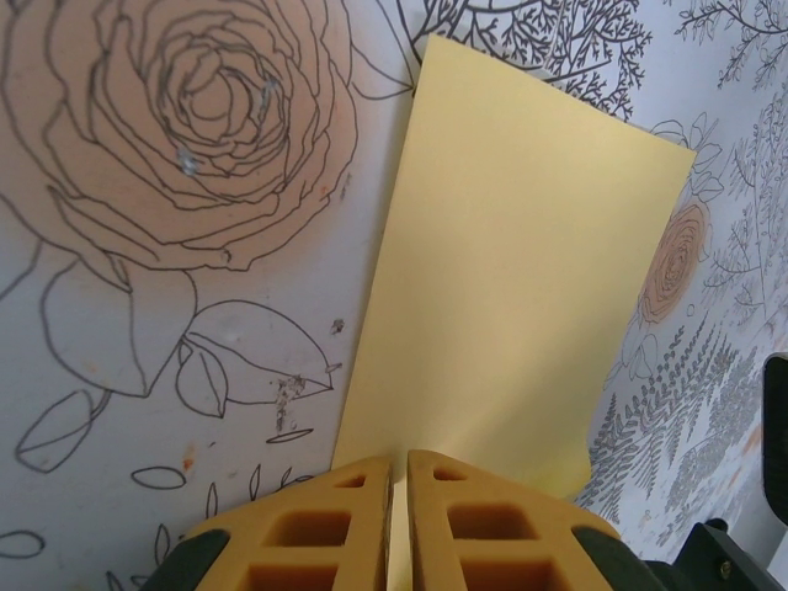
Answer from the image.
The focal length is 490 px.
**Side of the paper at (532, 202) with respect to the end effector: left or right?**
right

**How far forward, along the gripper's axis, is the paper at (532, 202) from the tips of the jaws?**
2.1cm

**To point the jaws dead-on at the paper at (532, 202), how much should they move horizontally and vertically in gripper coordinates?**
2.5cm right / 4.8cm up

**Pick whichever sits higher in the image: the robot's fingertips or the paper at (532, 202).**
the paper at (532, 202)

